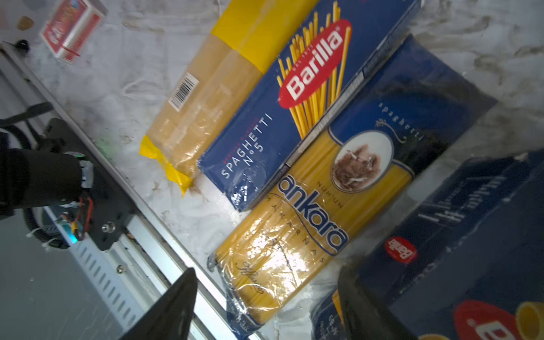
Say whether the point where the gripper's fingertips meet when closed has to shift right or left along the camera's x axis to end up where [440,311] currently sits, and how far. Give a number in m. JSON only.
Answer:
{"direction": "right", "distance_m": 0.096}

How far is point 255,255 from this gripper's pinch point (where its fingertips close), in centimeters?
8.1

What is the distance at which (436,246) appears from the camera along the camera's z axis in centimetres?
11.3

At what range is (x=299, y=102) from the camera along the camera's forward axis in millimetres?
163

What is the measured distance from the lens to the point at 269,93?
6.79 inches

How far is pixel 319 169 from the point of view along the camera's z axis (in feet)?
0.55

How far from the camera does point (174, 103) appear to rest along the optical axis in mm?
209

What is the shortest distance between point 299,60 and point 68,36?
347mm

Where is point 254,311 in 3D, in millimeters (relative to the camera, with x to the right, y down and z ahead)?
(-12, 118, 169)

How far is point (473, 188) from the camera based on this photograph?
0.12m

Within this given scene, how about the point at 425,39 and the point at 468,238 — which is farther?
the point at 425,39

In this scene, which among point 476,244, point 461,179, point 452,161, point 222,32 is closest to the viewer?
point 476,244

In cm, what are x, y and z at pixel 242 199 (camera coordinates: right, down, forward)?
(-2.3, 2.5, 17.1)

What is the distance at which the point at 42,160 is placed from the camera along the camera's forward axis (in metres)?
0.22

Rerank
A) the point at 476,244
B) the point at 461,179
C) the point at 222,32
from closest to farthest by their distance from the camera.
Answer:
the point at 476,244 < the point at 461,179 < the point at 222,32

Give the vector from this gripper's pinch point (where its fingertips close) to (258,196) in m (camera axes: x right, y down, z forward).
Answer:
(-0.009, -0.027, 0.077)

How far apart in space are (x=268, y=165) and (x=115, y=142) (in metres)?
0.23

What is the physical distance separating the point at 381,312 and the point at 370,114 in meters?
0.14

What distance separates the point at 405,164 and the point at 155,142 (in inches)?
9.59

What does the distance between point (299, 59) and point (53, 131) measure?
1.197 ft

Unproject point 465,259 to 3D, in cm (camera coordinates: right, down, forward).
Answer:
(10.8, 4.6, 10.4)

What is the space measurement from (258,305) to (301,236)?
0.07 meters

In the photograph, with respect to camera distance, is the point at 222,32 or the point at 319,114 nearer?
the point at 319,114

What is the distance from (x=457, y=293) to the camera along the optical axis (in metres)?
0.10

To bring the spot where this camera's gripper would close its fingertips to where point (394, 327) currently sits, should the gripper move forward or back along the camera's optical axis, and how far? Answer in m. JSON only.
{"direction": "back", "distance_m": 0.035}

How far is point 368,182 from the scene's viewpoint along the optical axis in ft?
0.52
